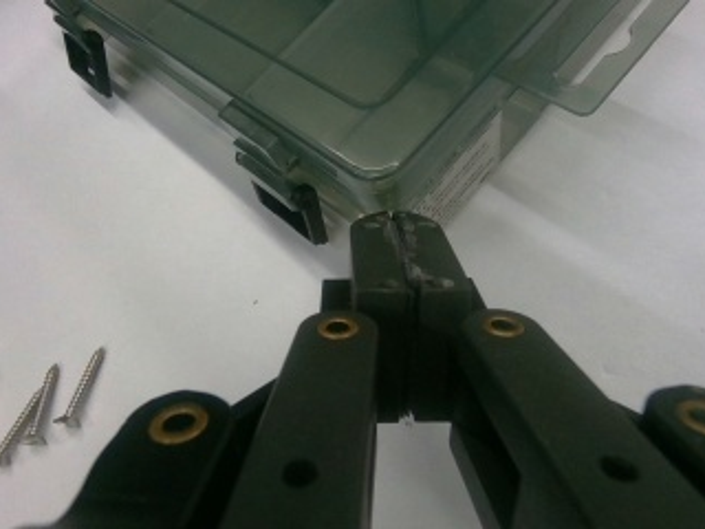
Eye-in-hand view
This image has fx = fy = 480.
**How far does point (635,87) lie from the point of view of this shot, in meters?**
~0.141 meters

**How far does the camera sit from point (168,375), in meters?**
~0.141 meters

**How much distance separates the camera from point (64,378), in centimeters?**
~15.0 centimeters

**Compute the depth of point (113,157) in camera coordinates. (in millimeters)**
~184 millimeters

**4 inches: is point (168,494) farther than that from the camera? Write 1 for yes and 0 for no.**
0

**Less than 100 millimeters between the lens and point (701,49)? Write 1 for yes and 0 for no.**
0

